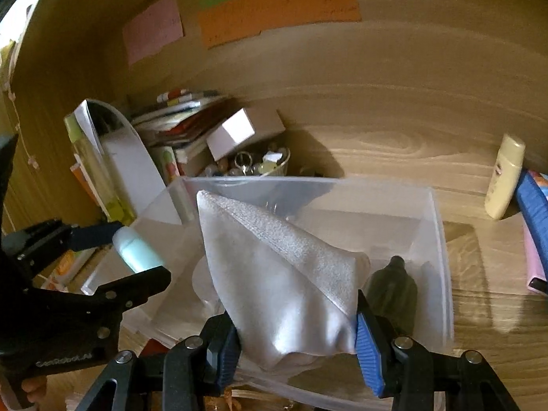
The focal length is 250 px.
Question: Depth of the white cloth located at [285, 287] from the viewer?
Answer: Roughly 3.9in.

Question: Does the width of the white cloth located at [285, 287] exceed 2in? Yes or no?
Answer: Yes

